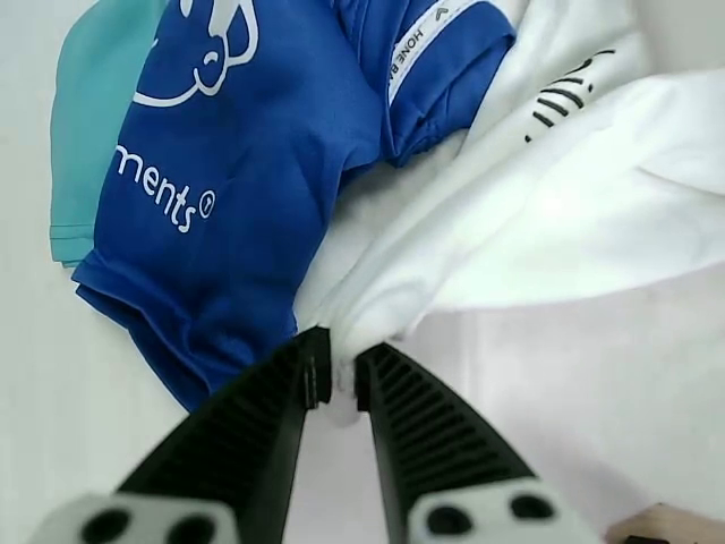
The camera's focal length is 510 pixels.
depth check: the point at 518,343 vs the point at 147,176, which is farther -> The point at 147,176.
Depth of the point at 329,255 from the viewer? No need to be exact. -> 0.25 m.
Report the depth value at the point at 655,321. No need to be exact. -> 0.19 m.
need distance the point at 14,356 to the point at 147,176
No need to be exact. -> 0.19 m.
